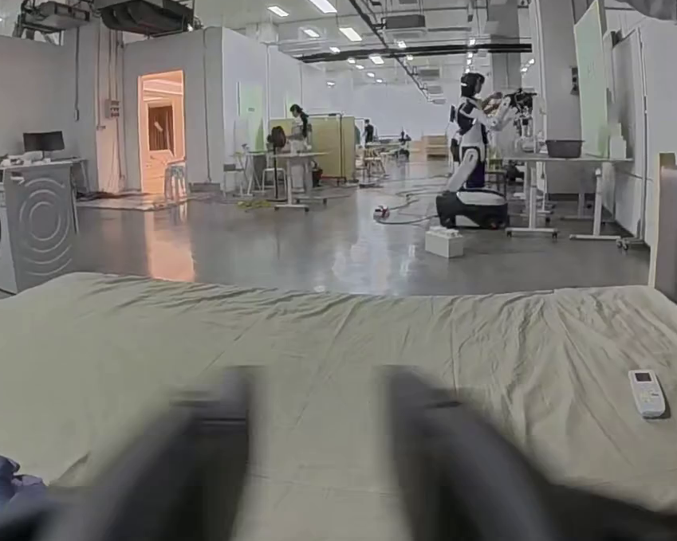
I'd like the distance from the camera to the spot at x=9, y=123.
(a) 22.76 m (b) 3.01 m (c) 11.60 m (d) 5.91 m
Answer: d
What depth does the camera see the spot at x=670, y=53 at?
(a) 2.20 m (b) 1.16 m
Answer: a
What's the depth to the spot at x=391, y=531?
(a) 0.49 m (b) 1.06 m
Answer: a
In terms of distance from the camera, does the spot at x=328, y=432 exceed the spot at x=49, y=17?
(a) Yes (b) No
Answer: b
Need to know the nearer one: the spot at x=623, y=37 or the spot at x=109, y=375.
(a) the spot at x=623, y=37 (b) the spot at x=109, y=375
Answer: b
